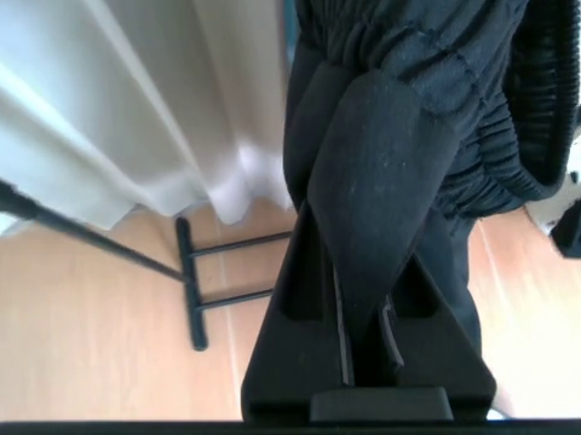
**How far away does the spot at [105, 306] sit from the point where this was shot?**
49.8 inches

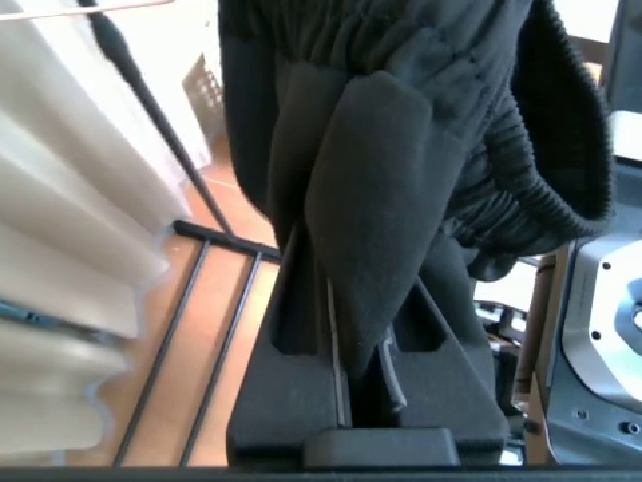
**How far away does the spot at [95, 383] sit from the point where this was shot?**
46.2 inches

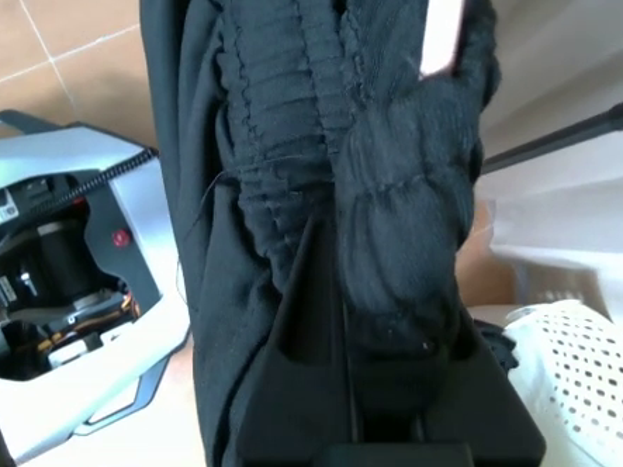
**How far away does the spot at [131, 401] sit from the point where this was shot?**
33.7 inches

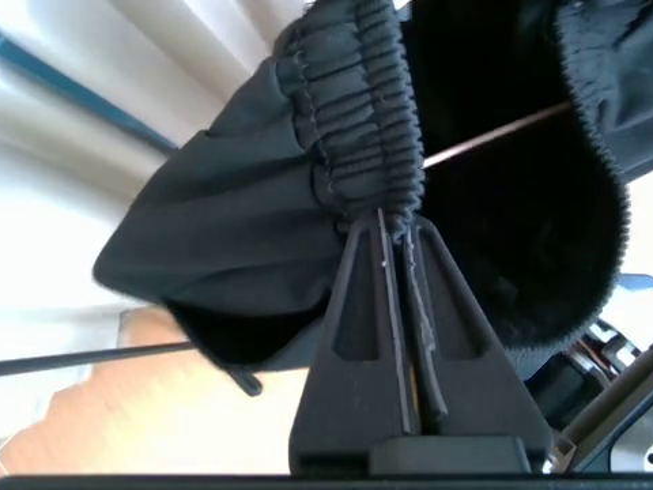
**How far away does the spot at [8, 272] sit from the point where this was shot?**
33.4 inches

